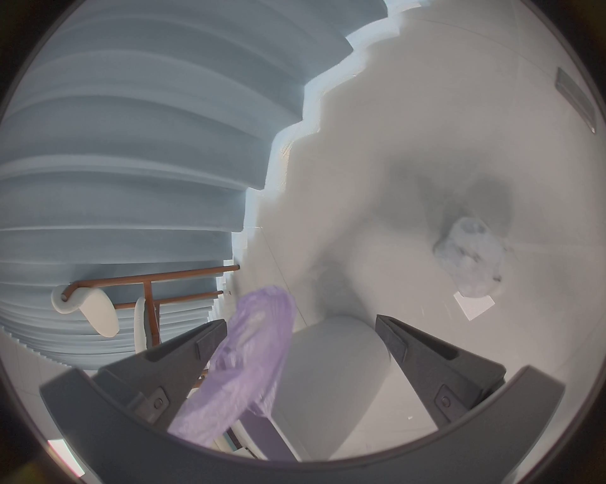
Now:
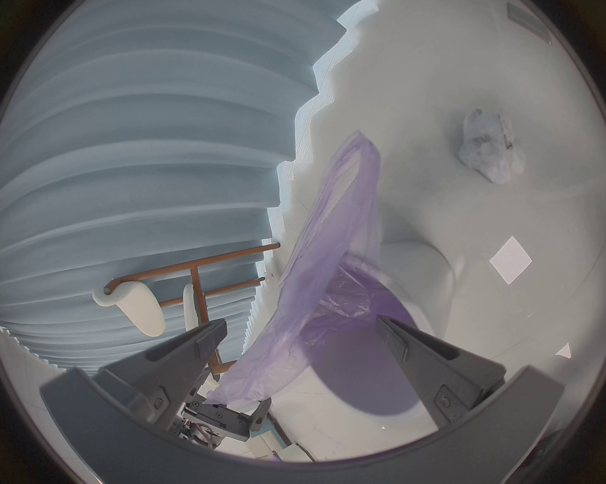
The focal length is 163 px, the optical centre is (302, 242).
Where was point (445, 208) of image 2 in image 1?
[401, 299]
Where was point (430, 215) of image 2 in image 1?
[384, 300]
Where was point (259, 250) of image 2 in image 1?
[218, 270]
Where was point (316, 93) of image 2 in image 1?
[300, 119]
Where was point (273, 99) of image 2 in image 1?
[250, 118]
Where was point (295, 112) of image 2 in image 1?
[275, 135]
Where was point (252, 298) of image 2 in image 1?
[209, 308]
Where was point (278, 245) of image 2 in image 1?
[238, 267]
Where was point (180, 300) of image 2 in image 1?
[132, 305]
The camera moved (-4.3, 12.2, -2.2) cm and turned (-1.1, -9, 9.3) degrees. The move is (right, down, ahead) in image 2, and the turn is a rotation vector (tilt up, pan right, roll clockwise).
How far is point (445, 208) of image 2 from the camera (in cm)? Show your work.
Match in image 1: (401, 299)
Lens distortion: too large to triangulate
Estimated depth ~ 23.4 cm
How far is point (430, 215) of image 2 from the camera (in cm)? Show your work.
Match in image 1: (384, 300)
Lens distortion: too large to triangulate
Estimated depth ~ 26.0 cm
